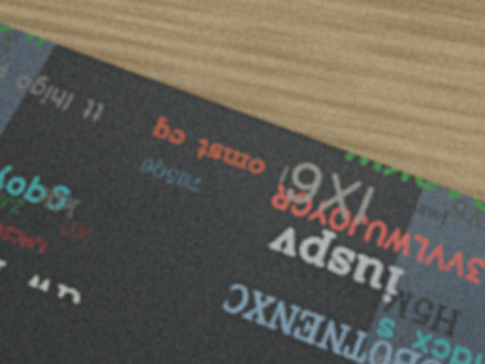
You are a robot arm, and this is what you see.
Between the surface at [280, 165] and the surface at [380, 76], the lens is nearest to the surface at [280, 165].
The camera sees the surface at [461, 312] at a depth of 14 centimetres.
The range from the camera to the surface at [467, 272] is 15 centimetres.
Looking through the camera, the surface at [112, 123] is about 16 centimetres away.
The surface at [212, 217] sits 15 centimetres from the camera.
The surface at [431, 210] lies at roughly 15 centimetres from the camera.
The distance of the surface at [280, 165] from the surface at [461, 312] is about 4 centimetres.
